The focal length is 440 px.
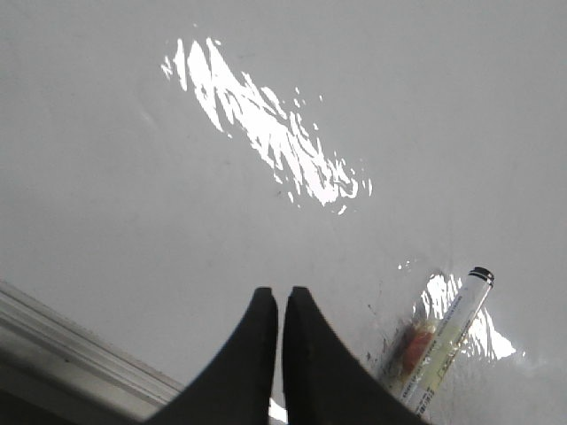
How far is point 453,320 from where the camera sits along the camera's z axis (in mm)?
258

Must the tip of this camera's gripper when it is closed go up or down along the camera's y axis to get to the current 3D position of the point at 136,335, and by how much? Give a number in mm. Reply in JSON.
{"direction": "down", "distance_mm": 21}

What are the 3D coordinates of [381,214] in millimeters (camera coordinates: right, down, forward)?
(55, 11, 248)

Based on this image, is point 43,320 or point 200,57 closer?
point 43,320

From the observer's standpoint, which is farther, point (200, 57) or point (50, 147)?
point (200, 57)

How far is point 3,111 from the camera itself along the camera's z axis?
141 millimetres

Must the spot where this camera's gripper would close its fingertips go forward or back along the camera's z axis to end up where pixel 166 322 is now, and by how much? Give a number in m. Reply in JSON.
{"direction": "forward", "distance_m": 0.059}

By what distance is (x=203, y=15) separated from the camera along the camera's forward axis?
17.9 cm

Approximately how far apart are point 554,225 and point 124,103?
0.346m

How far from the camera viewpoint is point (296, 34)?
20.5cm

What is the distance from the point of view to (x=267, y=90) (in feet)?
0.653

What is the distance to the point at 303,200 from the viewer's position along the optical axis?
0.704ft

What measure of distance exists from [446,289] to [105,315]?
0.698ft

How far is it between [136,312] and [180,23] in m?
0.114

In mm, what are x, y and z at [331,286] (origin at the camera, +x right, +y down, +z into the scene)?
(25, 48, 228)

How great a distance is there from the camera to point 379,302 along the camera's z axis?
250 mm

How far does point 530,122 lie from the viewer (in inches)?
12.86

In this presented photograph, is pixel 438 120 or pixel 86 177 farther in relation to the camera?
pixel 438 120

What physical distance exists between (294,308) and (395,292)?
0.573 ft

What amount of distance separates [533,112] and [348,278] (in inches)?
8.11

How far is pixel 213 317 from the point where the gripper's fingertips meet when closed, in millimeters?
80

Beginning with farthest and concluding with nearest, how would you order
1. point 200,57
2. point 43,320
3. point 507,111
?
1. point 507,111
2. point 200,57
3. point 43,320

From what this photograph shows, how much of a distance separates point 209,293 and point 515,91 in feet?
0.850

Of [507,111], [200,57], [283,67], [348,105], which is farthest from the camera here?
[507,111]

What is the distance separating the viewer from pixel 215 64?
0.184 m

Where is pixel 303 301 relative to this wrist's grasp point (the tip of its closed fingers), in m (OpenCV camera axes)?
(0.005, -0.008, -0.013)

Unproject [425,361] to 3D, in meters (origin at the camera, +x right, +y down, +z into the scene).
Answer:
(0.080, 0.094, 0.248)
